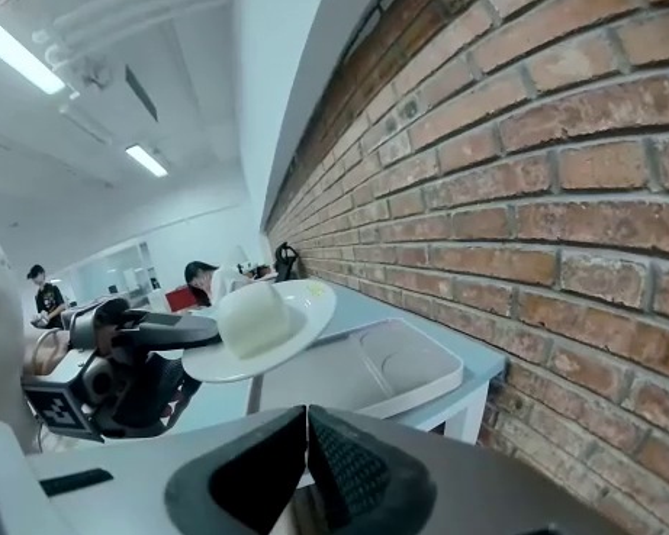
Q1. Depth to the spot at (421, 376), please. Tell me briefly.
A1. Maybe 28.3 centimetres.

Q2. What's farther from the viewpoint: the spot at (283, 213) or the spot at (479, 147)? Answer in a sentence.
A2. The spot at (283, 213) is the more distant one.

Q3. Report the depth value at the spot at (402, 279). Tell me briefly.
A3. Roughly 56.7 centimetres from the viewpoint.

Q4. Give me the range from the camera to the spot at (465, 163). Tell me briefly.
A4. Roughly 32.9 centimetres.

